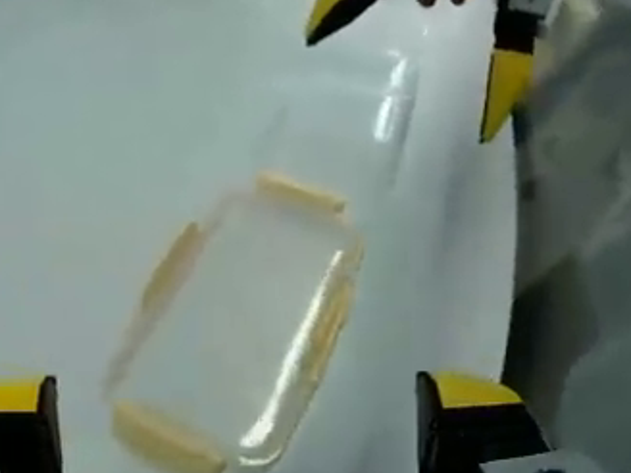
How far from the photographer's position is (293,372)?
8.82 inches

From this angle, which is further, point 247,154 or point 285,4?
point 285,4

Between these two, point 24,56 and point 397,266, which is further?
point 24,56

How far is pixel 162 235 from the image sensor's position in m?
0.27

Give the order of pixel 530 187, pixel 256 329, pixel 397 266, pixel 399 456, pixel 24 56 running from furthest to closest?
1. pixel 24 56
2. pixel 530 187
3. pixel 397 266
4. pixel 256 329
5. pixel 399 456

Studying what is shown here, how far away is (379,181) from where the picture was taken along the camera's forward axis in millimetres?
313

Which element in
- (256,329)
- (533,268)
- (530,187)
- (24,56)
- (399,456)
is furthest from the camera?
(24,56)

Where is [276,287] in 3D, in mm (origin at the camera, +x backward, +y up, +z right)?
(-253, -32, -24)

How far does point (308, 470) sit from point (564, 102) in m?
0.39

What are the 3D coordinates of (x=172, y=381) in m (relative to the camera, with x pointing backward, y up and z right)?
(-0.211, -0.084, -0.077)

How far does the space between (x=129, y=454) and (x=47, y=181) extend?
227 millimetres

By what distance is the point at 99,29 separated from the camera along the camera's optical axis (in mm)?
432

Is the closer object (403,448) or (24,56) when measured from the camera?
(403,448)

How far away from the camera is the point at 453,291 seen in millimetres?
263

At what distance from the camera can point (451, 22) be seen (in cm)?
50.5

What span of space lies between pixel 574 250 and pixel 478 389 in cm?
23.7

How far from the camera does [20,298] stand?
0.22 m

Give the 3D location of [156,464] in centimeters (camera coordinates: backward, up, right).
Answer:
(-18.3, -12.5, -7.8)

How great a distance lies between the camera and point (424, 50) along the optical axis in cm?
44.3

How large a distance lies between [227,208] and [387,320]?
0.13 metres

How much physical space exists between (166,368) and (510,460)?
0.20 metres

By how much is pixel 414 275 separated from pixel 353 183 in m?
0.09

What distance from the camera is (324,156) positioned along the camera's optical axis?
0.32 m
